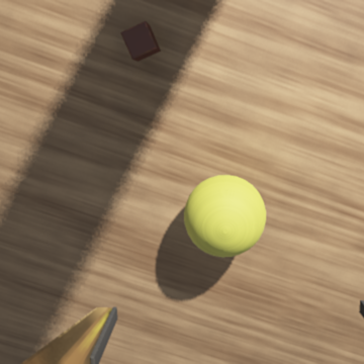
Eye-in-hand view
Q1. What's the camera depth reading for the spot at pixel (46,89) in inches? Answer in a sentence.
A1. I'd say 11.1 inches.

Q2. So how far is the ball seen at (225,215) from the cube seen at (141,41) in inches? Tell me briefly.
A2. Just about 5.3 inches.

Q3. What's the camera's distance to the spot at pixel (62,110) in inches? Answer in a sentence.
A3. The depth is 11.2 inches.

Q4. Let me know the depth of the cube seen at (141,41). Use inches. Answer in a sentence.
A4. It's roughly 9.8 inches from the lens.

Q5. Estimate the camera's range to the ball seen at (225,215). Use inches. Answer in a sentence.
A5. That's 9.1 inches.

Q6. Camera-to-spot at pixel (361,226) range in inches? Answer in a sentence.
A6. That's 11.2 inches.

